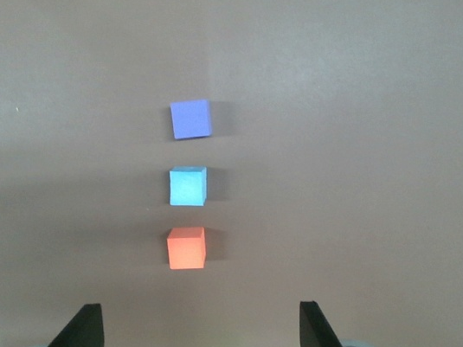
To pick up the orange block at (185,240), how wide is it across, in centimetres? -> My estimate is 6.9cm.
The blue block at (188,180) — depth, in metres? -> The depth is 0.578m.
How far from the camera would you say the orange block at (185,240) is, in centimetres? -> The depth is 61.5cm.
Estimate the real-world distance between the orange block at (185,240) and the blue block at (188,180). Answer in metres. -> Best guess: 0.117m.
